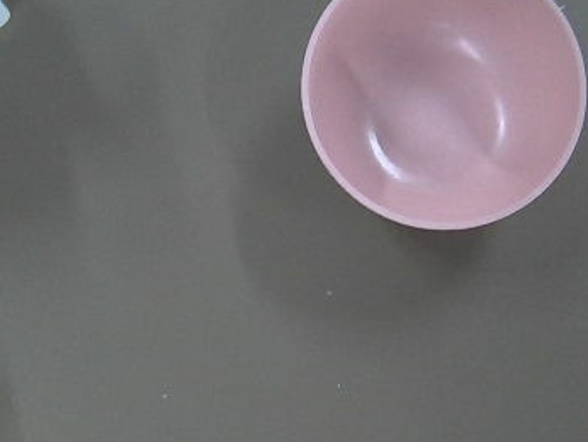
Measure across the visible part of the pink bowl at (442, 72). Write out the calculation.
Actual span ~ 13.9 cm
Opposite edges: (301, 89), (585, 89)
Apparent span = 585 - 301 = 284 px
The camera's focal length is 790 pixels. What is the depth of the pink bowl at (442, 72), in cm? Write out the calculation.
Distance from the camera = focal length * actual span / apparent span = 790 * 13.9 / 284 = 38.7 cm
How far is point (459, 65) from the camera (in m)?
0.42
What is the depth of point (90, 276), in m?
0.43
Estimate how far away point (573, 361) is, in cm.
42.3
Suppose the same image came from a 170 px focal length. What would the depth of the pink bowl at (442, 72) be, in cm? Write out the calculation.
Distance from the camera = focal length * actual span / apparent span = 170 * 13.9 / 284 = 8.3 cm
